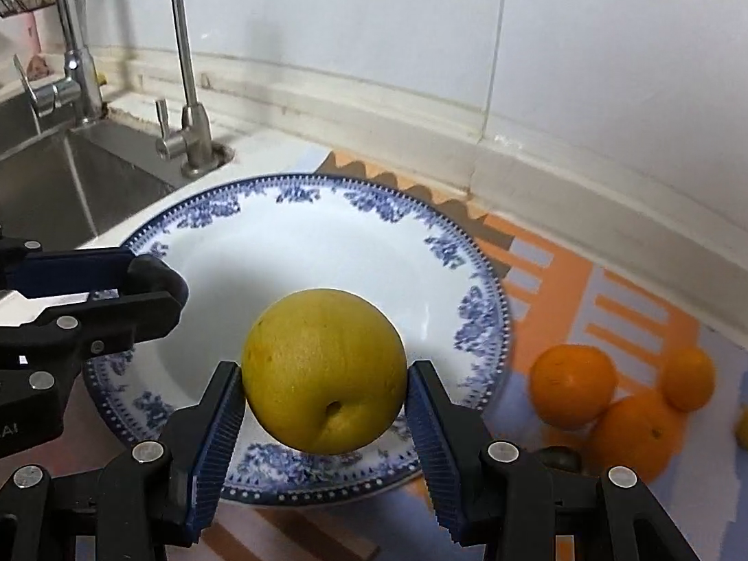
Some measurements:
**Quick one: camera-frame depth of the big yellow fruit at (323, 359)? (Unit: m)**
I'd say 0.104 m.

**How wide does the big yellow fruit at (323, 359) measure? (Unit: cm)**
Approximately 4.4 cm.

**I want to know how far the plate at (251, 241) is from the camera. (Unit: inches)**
I'd say 9.9 in.

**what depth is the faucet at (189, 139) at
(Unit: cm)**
The faucet at (189, 139) sits about 33.8 cm away.

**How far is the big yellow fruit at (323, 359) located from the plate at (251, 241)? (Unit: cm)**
It comes to 15.9 cm.

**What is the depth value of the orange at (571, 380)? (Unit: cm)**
14.2 cm, roughly.

